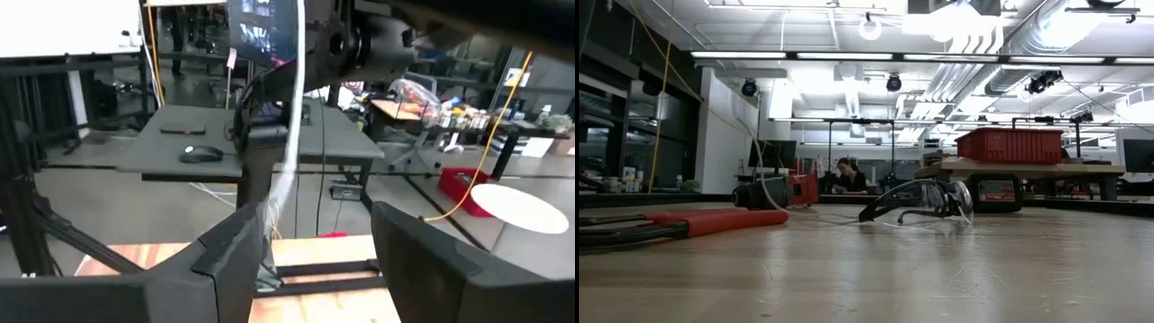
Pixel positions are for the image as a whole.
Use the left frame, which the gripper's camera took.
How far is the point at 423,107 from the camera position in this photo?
2253 mm

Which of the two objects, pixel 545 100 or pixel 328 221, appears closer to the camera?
pixel 328 221

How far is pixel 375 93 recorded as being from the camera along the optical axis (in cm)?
258.3

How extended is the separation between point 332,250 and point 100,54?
2.73 meters

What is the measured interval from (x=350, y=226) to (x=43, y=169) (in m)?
2.51

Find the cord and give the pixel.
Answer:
(292, 132)

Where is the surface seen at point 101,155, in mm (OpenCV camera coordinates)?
(-1711, -52, 2787)

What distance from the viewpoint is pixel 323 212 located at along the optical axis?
2433 millimetres

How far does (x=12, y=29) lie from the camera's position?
1994 mm

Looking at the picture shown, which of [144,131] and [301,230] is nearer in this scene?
[144,131]

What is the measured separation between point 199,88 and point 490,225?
3.17 m

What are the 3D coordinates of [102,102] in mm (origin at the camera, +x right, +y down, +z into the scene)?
(-1827, -579, 3002)

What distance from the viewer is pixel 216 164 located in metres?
0.90

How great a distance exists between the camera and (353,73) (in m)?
0.26

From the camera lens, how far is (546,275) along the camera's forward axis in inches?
79.46

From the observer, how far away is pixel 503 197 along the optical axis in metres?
1.54

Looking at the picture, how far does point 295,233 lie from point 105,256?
5.500 ft

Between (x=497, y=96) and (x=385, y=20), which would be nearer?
(x=385, y=20)
